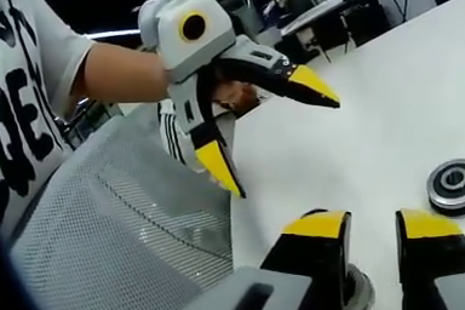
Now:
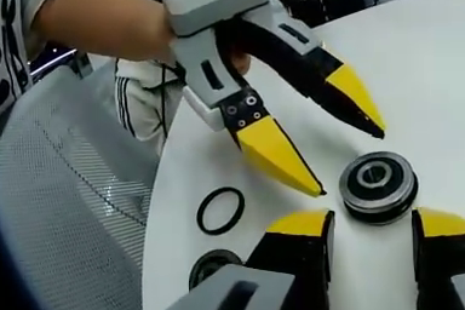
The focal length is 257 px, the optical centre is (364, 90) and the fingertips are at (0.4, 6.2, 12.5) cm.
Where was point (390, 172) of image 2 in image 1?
out of view
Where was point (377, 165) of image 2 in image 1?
[456, 170]
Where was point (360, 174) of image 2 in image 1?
[443, 178]
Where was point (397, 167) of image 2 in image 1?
out of view
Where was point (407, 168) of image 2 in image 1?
out of view
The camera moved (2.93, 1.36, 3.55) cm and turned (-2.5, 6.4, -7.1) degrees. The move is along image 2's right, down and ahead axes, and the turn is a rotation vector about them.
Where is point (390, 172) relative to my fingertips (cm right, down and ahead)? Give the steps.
In image 1: out of view, so can't triangulate
Depth by eye: about 13.3 cm
Right of the camera: about 1.4 cm
Down from the camera: about 4.4 cm
From the fingertips = (right, down, depth) - fingertips = (1.4, 4.4, 13.3) - (0.4, 6.2, 12.5) = (1.0, -1.8, 0.8) cm
Would closing now pinch that exact spot? maybe
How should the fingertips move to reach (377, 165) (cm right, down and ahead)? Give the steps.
In image 1: (456, 170)
Lens distortion: too large to triangulate
Depth by eye: about 14.0 cm
Right of the camera = (x - centre x) * depth / focal length = (377 - 364) * 14.0 / 257 = 0.7 cm
Down from the camera = (y - centre y) * depth / focal length = (165 - 90) * 14.0 / 257 = 4.1 cm
From the fingertips = (right, down, depth) - fingertips = (0.7, 4.1, 14.0) - (0.4, 6.2, 12.5) = (0.3, -2.1, 1.5) cm
Would closing now pinch that exact spot? no
